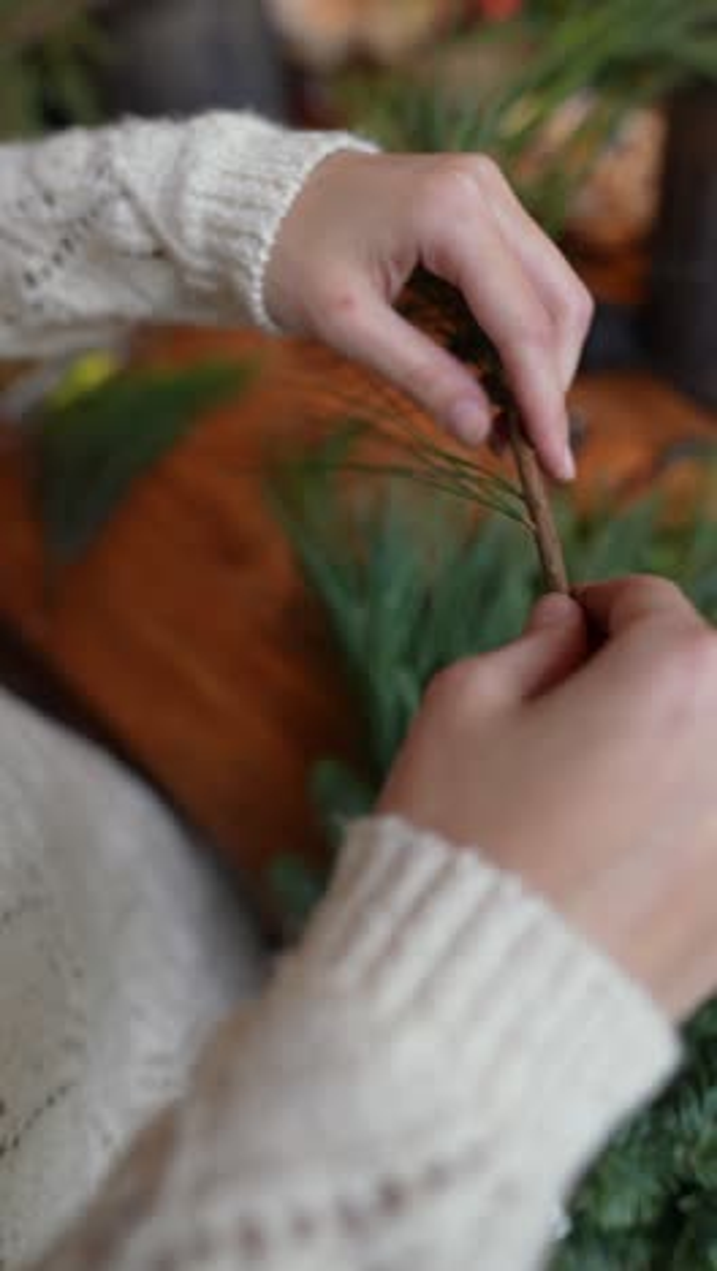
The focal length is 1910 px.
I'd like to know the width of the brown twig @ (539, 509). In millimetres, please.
About 8 mm across.
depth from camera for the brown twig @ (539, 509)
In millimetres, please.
Roughly 654 mm from the viewpoint.
